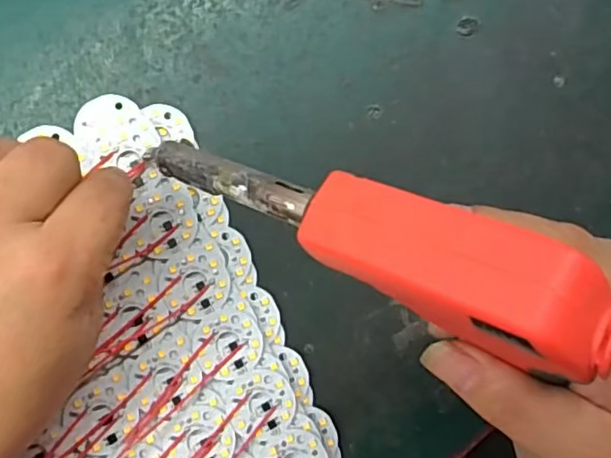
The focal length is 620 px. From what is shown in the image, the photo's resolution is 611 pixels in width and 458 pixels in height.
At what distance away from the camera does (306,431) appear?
0.28 meters

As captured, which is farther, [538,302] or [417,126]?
[417,126]

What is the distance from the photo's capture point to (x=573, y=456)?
20.0cm

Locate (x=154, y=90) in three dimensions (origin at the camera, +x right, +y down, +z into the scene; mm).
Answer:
(-71, -65, 284)

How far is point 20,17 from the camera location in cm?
27.7

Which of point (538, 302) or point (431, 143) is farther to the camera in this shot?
point (431, 143)

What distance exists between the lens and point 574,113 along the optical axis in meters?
0.32

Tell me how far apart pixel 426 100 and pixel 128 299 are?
0.17 m

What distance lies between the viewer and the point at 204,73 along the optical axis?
0.29 meters

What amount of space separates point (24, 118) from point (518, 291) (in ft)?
0.74

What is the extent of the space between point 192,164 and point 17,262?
0.235ft

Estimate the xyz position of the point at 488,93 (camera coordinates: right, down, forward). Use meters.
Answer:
(0.094, -0.070, 0.313)

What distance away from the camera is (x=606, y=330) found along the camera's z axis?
161 mm

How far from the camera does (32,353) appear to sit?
194 millimetres

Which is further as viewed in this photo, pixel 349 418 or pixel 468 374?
pixel 349 418

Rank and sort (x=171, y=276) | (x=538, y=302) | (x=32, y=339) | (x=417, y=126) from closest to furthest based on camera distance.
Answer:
1. (x=538, y=302)
2. (x=32, y=339)
3. (x=171, y=276)
4. (x=417, y=126)

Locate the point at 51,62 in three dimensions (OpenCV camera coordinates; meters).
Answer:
(-0.117, -0.077, 0.278)

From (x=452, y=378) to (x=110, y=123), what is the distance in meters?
0.18

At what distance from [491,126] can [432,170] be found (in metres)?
0.04

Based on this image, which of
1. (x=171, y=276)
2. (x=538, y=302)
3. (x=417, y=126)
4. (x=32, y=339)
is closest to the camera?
(x=538, y=302)

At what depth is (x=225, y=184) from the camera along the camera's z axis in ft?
0.72

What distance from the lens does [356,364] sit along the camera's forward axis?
29.7cm

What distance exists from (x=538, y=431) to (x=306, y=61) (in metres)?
0.19
